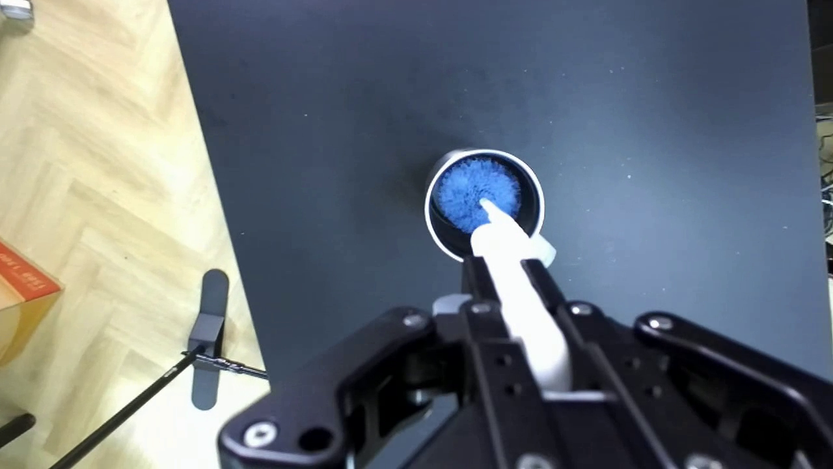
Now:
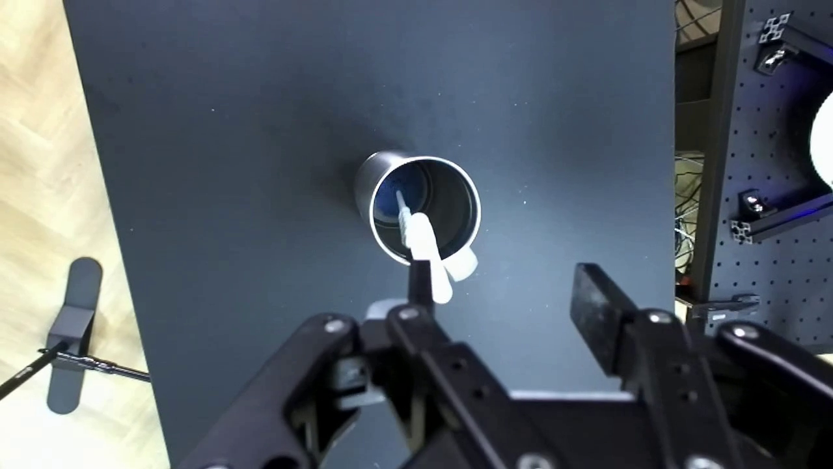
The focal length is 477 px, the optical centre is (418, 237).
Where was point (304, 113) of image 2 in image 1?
[389, 108]
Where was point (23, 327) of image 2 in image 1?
[169, 333]
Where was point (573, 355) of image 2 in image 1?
hidden
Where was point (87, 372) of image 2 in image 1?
[221, 372]
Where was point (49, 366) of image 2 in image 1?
[191, 367]
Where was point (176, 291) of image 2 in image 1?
[283, 289]
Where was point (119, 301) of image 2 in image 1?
[243, 308]
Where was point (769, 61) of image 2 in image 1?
out of view
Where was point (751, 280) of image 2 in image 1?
out of view
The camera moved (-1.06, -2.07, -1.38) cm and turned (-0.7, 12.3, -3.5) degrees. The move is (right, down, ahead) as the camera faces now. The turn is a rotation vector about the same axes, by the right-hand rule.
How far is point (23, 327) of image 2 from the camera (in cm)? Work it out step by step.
In image 1: (169, 333)
Lens distortion: small
With the camera's turn undone = (169, 333) rotated by (0.7, -12.3, 3.5) degrees = (14, 320)
Parallax in x = 14 − 23 = -9 px, too small to triangulate
Depth ≈ 121.5 cm
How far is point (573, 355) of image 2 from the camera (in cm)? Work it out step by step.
In image 1: hidden, so can't triangulate
Depth ≈ 66.1 cm
